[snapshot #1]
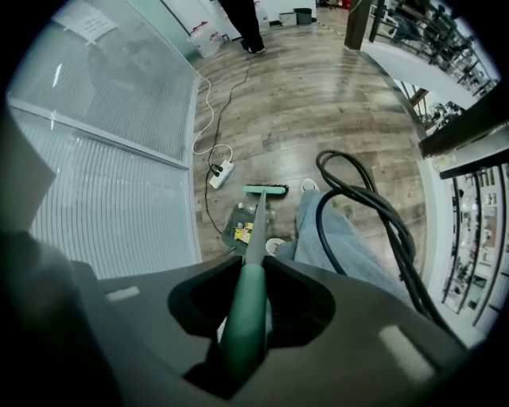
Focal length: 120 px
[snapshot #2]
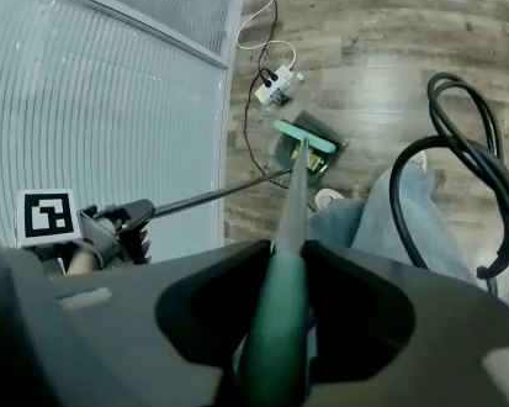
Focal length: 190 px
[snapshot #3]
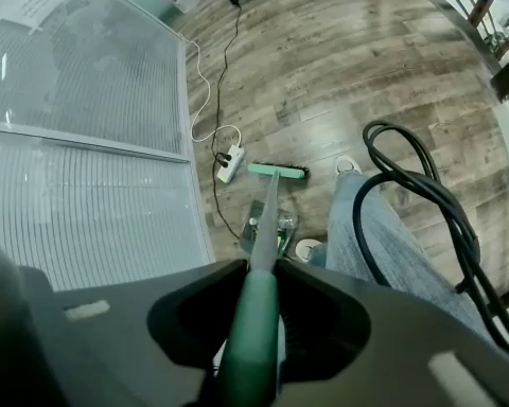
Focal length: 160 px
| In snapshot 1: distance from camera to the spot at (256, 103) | 82.4 centimeters. |
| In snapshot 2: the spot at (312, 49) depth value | 64.5 centimeters. |
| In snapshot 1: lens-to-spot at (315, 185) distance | 66.3 centimeters. |
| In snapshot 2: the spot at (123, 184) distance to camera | 66.1 centimeters. |
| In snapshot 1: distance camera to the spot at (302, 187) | 68.9 centimeters. |
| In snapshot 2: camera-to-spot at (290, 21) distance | 65.2 centimeters. |
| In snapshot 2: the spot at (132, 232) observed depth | 27.6 centimeters. |
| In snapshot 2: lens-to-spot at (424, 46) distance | 38.5 centimeters. |
